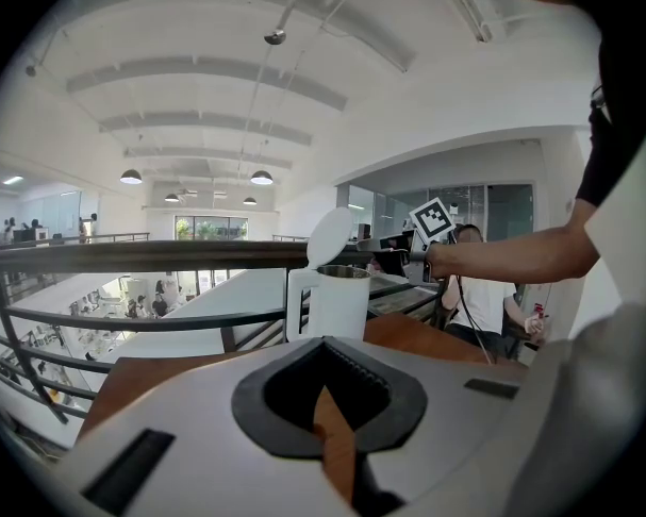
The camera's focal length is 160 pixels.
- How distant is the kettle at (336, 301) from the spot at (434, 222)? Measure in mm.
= 234
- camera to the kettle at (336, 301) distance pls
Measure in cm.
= 31.7
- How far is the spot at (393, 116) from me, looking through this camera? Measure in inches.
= 67.4
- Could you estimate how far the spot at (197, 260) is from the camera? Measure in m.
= 0.345
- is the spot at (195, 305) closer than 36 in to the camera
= nope
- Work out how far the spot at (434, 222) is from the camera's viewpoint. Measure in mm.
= 242
